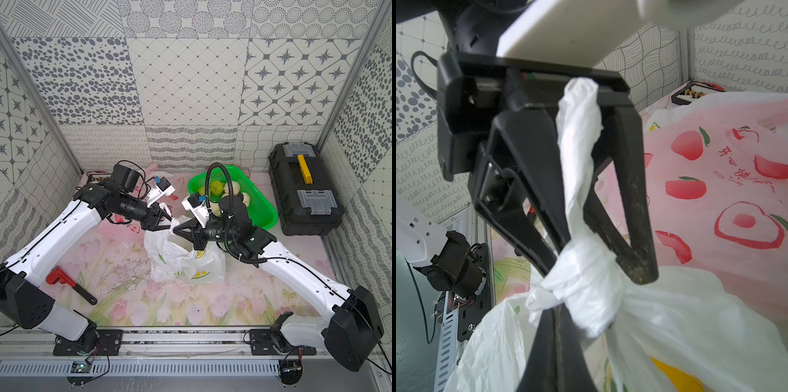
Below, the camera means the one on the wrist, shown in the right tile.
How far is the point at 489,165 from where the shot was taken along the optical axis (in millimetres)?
86

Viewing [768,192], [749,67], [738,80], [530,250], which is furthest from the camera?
[738,80]

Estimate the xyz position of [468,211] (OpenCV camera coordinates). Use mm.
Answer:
(-392, 48, 641)

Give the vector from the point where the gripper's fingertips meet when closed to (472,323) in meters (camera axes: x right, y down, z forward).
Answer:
(-0.212, 0.180, 0.295)

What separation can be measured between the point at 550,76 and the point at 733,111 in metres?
0.456

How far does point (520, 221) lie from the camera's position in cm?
11.0

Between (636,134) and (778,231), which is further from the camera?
(778,231)

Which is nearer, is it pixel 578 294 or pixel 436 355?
pixel 578 294

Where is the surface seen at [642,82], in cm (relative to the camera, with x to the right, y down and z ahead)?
(14.8, -32.6, 71.1)

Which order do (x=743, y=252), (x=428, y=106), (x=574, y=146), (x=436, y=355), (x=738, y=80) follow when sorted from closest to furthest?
(x=574, y=146), (x=743, y=252), (x=436, y=355), (x=428, y=106), (x=738, y=80)

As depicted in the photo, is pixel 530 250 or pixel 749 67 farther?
pixel 749 67

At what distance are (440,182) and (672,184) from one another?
0.624 metres

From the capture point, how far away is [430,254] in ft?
1.062

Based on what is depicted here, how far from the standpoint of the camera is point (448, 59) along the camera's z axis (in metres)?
0.069

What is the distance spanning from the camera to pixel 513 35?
78mm

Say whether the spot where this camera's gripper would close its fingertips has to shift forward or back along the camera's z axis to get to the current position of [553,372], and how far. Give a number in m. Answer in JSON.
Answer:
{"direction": "back", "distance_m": 0.030}

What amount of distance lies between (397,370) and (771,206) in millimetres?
673

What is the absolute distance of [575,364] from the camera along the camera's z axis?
2.49 inches

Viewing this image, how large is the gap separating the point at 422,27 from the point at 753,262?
67.9cm

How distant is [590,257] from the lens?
3.18 inches

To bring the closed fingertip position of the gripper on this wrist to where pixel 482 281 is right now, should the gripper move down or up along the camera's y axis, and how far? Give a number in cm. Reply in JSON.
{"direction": "down", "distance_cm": 12.2}

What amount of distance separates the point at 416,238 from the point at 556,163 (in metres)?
0.356

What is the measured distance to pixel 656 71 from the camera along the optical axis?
2.337 ft

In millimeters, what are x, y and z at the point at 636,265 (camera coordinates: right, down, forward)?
(20, 31, 111)

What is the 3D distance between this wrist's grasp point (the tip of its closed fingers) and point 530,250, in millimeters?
28

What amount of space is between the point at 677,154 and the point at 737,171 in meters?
0.087

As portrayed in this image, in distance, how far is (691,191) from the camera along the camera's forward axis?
13.94 inches
